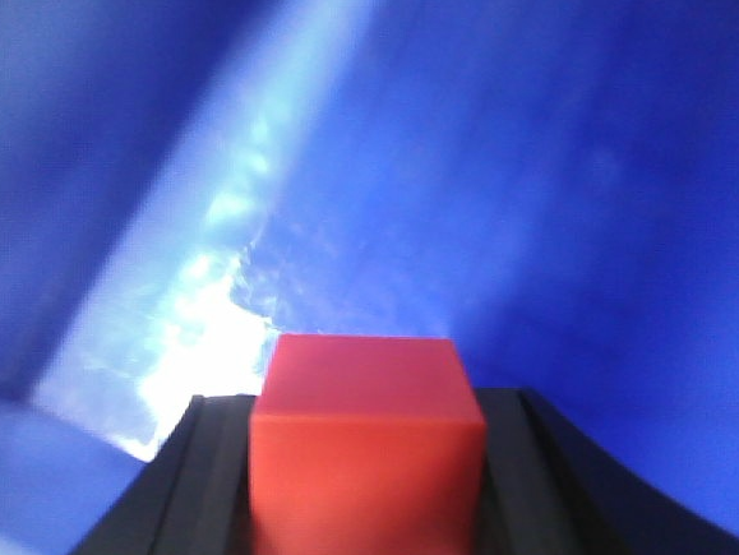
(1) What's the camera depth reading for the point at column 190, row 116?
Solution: Roughly 367 mm.
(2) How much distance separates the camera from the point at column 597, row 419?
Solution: 332 mm.
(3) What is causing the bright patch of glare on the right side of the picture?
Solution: The bright patch of glare is on the left side of the picture, not the right, and its source is not visible.
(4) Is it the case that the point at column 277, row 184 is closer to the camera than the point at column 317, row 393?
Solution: nope
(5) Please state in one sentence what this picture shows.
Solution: The picture shows a red block between dark gripper fingers, with a glossy blue surface behind it.
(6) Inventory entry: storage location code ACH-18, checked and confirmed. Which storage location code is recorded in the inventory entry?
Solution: ACH-18
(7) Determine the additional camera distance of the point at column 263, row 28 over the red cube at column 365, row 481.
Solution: By about 288 mm.
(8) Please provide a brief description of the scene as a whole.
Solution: A red block occupies the bottom centre of the view, flanked by dark gripper fingers. Behind it is a blurred, shiny blue background, with a bright patch of reflected light on the left.
